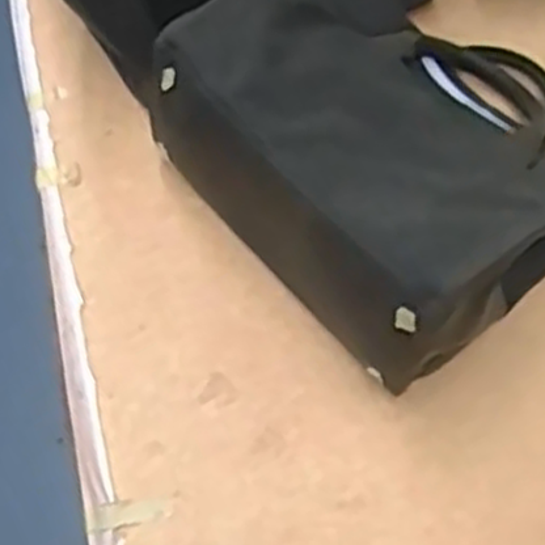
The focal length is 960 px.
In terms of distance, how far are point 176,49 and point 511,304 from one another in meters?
0.26

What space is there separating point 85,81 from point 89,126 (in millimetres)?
36

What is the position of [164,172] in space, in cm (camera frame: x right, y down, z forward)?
(-7.3, -6.8, 65.1)

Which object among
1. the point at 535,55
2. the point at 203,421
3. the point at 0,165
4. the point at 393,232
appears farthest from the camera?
the point at 0,165

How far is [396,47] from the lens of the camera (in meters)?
0.64

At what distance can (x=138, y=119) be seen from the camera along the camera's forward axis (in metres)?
0.68

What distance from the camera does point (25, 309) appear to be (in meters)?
1.68

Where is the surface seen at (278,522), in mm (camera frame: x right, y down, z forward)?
(3, 143, 551)

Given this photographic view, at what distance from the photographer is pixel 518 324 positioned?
615 millimetres

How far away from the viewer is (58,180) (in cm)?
64.4

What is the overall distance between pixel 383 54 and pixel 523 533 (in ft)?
1.00

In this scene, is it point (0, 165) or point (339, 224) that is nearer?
point (339, 224)

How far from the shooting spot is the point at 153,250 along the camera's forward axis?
630mm

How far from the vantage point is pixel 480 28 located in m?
0.73

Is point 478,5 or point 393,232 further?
point 478,5

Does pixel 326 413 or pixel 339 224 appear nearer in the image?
pixel 339 224

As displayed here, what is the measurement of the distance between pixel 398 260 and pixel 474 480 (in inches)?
6.12

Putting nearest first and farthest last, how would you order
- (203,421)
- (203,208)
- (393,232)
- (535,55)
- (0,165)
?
1. (393,232)
2. (203,421)
3. (203,208)
4. (535,55)
5. (0,165)

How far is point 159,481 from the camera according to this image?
1.833 ft

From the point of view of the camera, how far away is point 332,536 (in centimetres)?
54.6

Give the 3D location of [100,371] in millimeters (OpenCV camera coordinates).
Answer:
(-106, 61, 587)

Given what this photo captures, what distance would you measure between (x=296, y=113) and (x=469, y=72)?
0.660 ft

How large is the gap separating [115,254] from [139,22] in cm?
15.8
